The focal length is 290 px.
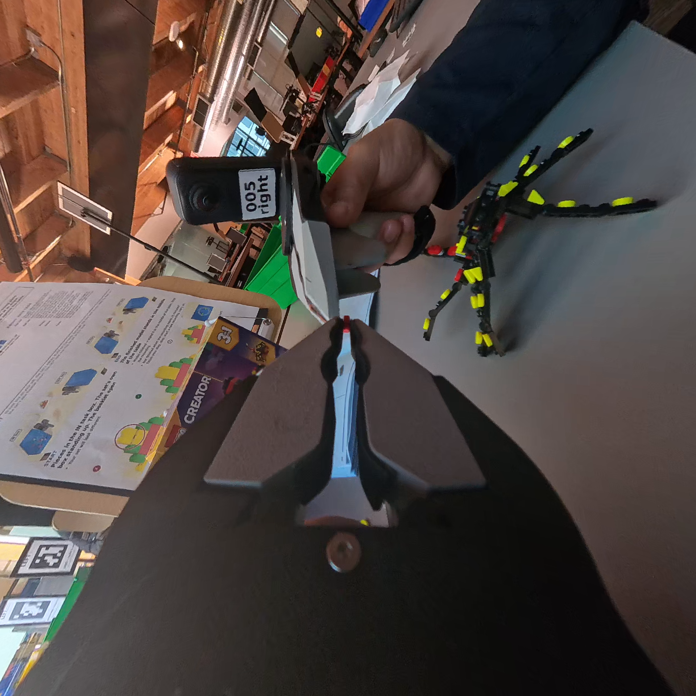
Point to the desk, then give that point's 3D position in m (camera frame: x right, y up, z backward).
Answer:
[583,376], at (0.114, -0.014, -0.141)

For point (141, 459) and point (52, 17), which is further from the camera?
point (52, 17)

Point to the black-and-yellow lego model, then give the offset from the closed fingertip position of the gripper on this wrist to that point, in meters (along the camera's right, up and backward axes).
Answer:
[485, 241], offset (0.081, 0.048, -0.019)

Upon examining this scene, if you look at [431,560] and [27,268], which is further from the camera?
[27,268]

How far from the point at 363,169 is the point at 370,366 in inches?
6.69

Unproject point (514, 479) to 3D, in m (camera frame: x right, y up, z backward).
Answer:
(0.037, -0.029, -0.065)

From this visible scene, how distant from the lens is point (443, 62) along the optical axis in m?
0.226

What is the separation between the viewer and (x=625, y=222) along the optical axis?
0.510ft

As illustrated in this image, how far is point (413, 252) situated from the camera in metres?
0.243

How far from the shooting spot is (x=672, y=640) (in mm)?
92

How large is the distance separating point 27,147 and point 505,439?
5975mm

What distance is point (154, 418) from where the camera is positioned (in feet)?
1.163

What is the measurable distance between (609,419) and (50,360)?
558 mm

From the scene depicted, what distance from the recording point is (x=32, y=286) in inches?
18.65

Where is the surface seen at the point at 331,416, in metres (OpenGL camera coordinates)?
(-0.005, -0.019, -0.082)

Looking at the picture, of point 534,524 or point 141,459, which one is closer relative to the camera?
point 534,524

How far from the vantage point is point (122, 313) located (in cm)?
43.3

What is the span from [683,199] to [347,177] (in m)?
0.178

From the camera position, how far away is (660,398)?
0.384 ft
